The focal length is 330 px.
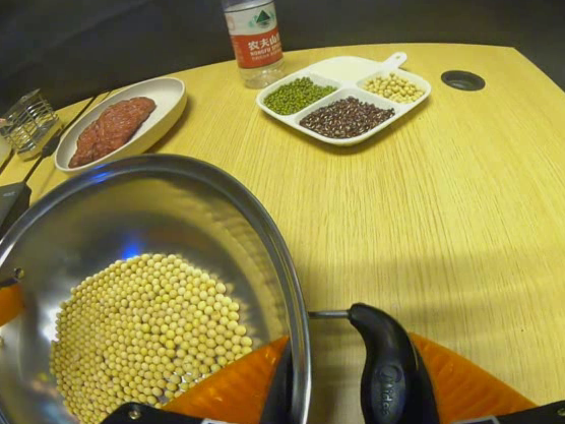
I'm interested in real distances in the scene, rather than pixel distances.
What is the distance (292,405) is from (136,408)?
0.055 meters

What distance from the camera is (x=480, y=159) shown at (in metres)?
0.233

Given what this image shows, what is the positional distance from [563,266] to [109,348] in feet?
1.066

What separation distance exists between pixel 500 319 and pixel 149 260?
0.819 feet

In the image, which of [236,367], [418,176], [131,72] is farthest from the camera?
[131,72]

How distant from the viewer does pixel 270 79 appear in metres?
0.391

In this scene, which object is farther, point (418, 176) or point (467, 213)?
point (418, 176)

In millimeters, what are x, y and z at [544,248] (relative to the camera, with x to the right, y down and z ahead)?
(173, 29, 166)

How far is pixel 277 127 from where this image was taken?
1.078 ft

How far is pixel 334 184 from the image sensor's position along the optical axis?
25.4cm

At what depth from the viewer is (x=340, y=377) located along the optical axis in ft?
0.514

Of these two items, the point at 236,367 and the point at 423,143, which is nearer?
the point at 236,367

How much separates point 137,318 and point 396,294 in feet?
0.590

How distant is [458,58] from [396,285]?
0.389 metres

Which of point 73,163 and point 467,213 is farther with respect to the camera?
point 73,163

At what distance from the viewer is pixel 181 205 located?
0.716 ft

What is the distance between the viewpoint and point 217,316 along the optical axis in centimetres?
20.0

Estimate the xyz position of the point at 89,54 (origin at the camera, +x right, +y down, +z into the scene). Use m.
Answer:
(-0.400, -0.340, 0.490)

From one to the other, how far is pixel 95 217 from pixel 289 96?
0.812 ft

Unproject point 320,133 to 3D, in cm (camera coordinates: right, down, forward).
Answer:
(3.2, -7.9, 28.1)

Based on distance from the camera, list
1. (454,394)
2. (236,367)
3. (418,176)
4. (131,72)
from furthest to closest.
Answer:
(131,72)
(418,176)
(236,367)
(454,394)

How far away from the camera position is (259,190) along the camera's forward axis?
0.900 ft

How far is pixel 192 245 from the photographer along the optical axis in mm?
228
